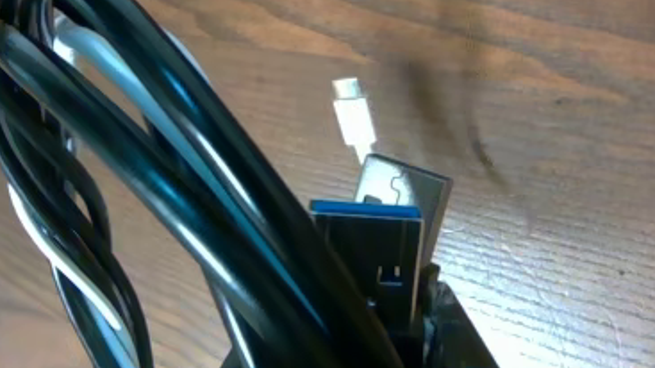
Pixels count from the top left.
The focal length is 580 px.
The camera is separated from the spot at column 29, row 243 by 37.2 centimeters.
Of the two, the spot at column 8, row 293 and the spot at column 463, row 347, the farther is the spot at column 8, row 293.
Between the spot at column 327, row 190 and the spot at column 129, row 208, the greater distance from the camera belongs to the spot at column 129, row 208.
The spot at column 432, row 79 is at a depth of 24.3 centimeters.
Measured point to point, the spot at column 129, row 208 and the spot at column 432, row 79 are 18.8 centimeters apart.
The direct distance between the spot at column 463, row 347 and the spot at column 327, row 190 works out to 19.7 centimeters.
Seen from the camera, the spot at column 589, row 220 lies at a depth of 21.7 centimeters.
